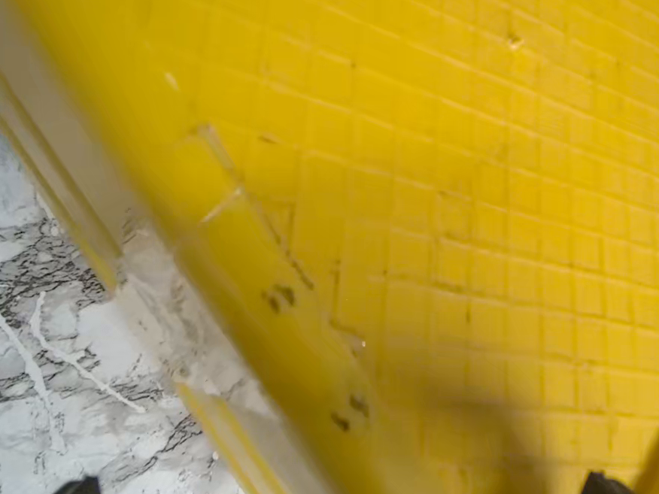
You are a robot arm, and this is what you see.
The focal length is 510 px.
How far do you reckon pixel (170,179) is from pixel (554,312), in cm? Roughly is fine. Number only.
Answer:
9
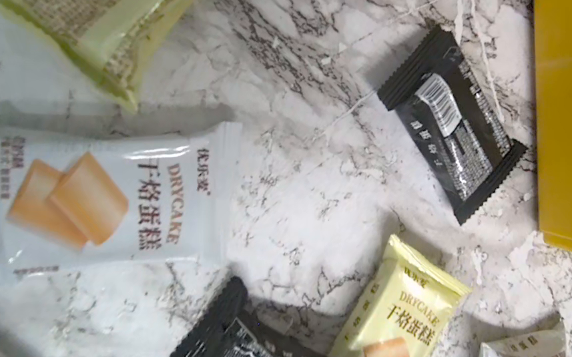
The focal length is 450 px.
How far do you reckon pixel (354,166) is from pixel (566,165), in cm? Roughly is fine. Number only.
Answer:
12
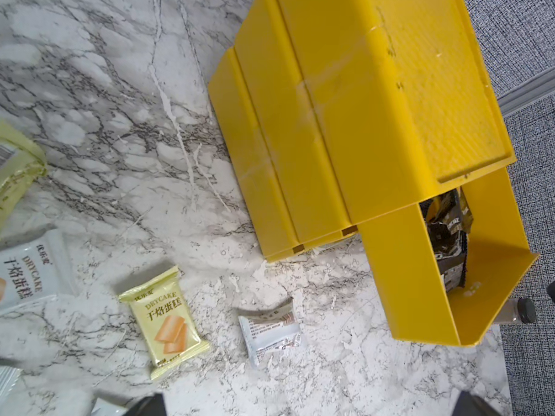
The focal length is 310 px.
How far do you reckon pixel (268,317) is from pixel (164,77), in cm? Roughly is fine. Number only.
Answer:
27
